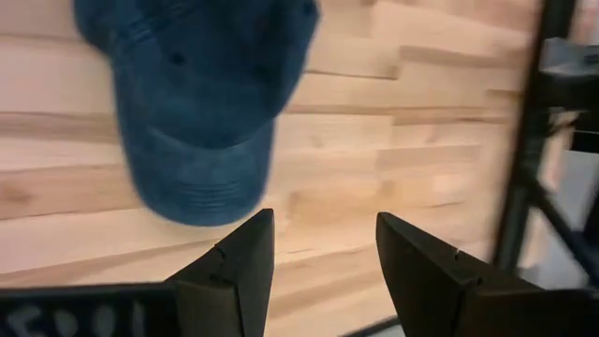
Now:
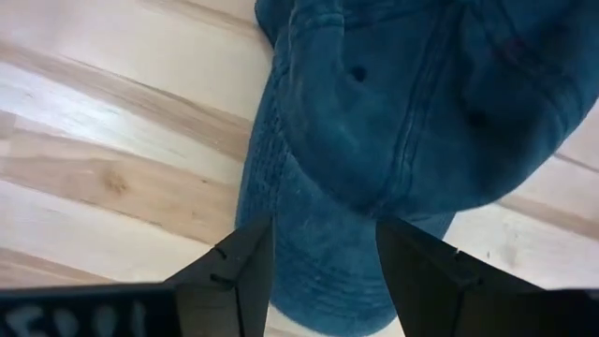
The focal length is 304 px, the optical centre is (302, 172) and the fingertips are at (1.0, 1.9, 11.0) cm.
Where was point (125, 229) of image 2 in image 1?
[46, 225]
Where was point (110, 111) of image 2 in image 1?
out of view
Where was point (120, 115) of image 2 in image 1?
out of view
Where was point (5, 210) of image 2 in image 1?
out of view
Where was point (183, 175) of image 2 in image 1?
[76, 169]
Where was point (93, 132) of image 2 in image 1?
out of view
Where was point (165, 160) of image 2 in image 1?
[54, 164]
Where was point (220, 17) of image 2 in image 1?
[53, 41]
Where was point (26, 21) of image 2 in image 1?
out of view
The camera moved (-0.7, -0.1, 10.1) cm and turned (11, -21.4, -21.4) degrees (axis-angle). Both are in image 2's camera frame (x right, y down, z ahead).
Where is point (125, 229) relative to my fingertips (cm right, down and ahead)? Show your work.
Match in image 1: (46, 225)
Lens distortion: small
With the camera's turn undone = (46, 225) rotated by (-11, 21.4, 21.4) degrees = (183, 207)
Parallax in x = 183 - 125 = 58 px
Pixels from centre = 183 - 302 = -119 px
Depth = (focal length · move right - pixels from centre · move ahead) / parallax = (304 · (-0.7) - (-119) · 10.1) / 58 = (-212.8 - (-1201.9)) / 58 = 989.1 / 58 = 17.1 cm
Right of the camera ≈ -10.1 cm
Down from the camera ≈ 3.3 cm
From the fingertips = (right, down, depth) - fingertips = (-10.1, 3.3, 17.1) - (1.0, 1.9, 11.0) = (-11.1, 1.4, 6.1) cm
Would closing now pinch that exact spot? no
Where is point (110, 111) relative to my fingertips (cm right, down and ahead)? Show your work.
Match in image 1: out of view, so can't triangulate
Estimated depth ≈ 16.5 cm
Right of the camera = (x - centre x) · depth / focal length = (110 - 302) · 16.5 / 304 = -10.4 cm
Down from the camera = (y - centre y) · depth / focal length = (111 - 172) · 16.5 / 304 = -3.3 cm
From the fingertips = (right, down, depth) - fingertips = (-10.4, -3.3, 16.5) - (1.0, 1.9, 11.0) = (-11.4, -5.2, 5.5) cm
Would closing now pinch that exact spot? no
